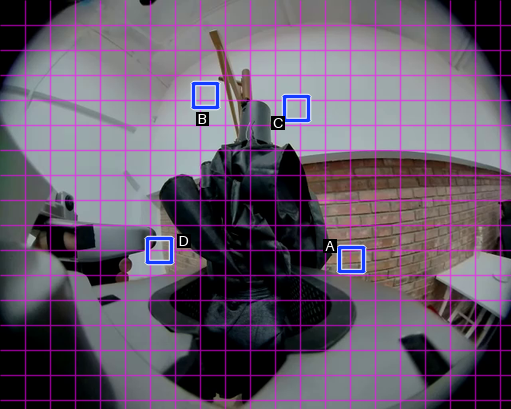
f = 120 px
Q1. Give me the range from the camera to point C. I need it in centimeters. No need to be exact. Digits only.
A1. 47

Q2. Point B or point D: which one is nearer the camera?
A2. point B

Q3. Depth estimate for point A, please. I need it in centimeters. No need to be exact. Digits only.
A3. 46

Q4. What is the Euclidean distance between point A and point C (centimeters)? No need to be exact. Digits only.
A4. 77

